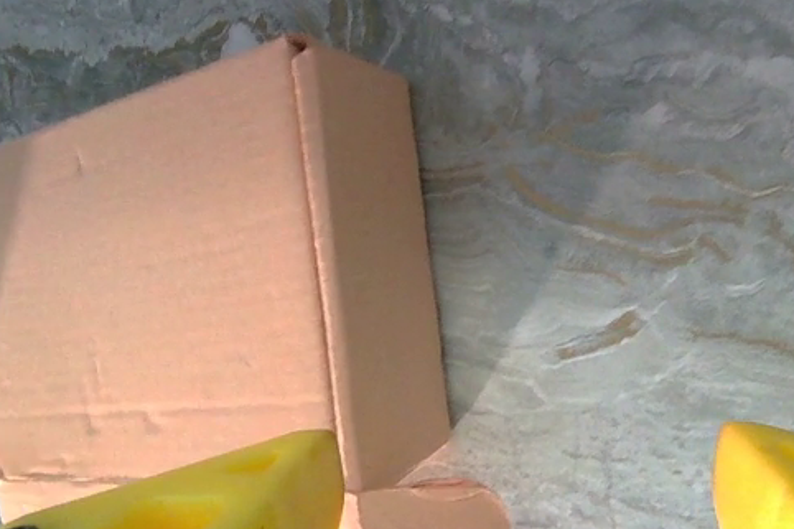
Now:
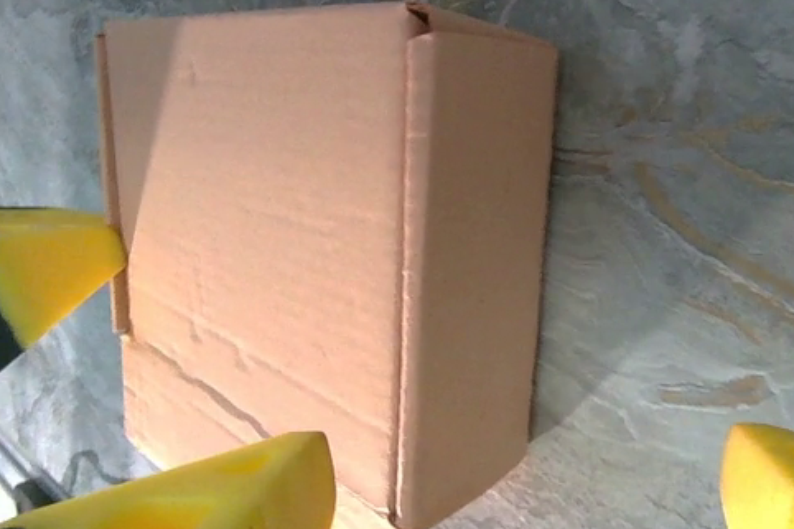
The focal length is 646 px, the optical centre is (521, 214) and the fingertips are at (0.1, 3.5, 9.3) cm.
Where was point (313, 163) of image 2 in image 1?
[215, 193]
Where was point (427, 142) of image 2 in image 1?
[320, 130]
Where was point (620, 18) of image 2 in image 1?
[473, 58]
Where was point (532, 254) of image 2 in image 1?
[423, 263]
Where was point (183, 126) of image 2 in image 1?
[70, 217]
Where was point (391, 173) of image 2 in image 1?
[291, 169]
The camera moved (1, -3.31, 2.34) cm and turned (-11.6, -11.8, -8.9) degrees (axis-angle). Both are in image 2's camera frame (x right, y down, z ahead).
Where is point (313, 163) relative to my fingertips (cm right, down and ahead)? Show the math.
In image 1: (215, 193)
Lens distortion: small
Without the rotation = (215, 193) rotated by (11.6, 11.8, 8.9) degrees = (374, 30)
Parallax in y = 30 - 163 = -133 px
Pixels from centre = 30 - 214 = -184 px
Depth = (focal length * move down - pixels from centre * move ahead) / parallax = (646 * (-3.31) - (-184) * 2.34) / (-133) = (-2138.26 - (-430.56)) / (-133) = -1707.7 / (-133) = 12.8 cm
Right of the camera = (x - centre x) * depth / focal length = (313 - 521) * 12.8 / 646 = -4.1 cm
Down from the camera = (y - centre y) * depth / focal length = (163 - 214) * 12.8 / 646 = -1.0 cm
From the fingertips = (right, down, depth) - fingertips = (-4.1, -1.0, 12.8) - (0.1, 3.5, 9.3) = (-4.2, -4.5, 3.5) cm
Would closing now pinch that exact spot? no
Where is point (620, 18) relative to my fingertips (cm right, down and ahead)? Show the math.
In image 1: (473, 58)
Lens distortion: small
Without the rotation = (473, 58) rotated by (11.6, 11.8, 8.9) degrees = (646, -87)
Parallax in y = -87 - 18 = -105 px
Pixels from centre = -87 - 214 = -301 px
Depth = (focal length * move down - pixels from centre * move ahead) / parallax = (646 * (-3.31) - (-301) * 2.34) / (-105) = (-2138.26 - (-704.34)) / (-105) = -1433.92 / (-105) = 13.7 cm
Right of the camera = (x - centre x) * depth / focal length = (620 - 521) * 13.7 / 646 = 2.1 cm
Down from the camera = (y - centre y) * depth / focal length = (18 - 214) * 13.7 / 646 = -4.2 cm
From the fingertips = (right, down, depth) - fingertips = (2.1, -4.2, 13.7) - (0.1, 3.5, 9.3) = (2.0, -7.7, 4.4) cm
Would closing now pinch that exact spot? no
